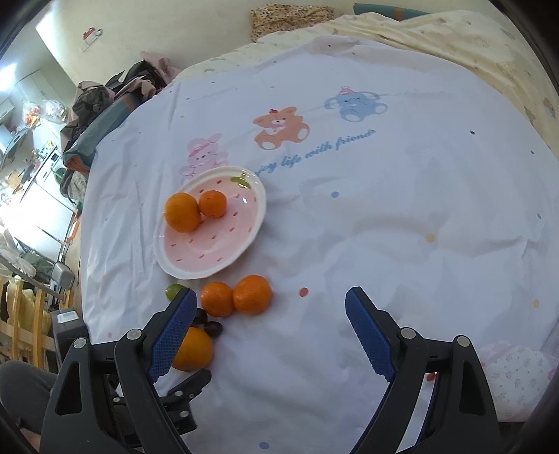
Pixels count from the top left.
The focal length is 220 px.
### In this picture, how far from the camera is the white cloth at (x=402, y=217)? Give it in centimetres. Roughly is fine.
22 cm

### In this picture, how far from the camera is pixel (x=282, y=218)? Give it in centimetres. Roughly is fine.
28 cm

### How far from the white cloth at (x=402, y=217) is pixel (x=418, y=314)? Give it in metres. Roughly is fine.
0.12 m

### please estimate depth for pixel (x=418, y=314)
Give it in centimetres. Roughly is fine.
16 cm

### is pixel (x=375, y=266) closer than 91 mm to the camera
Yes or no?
no

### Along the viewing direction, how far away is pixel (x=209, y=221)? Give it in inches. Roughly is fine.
13 in

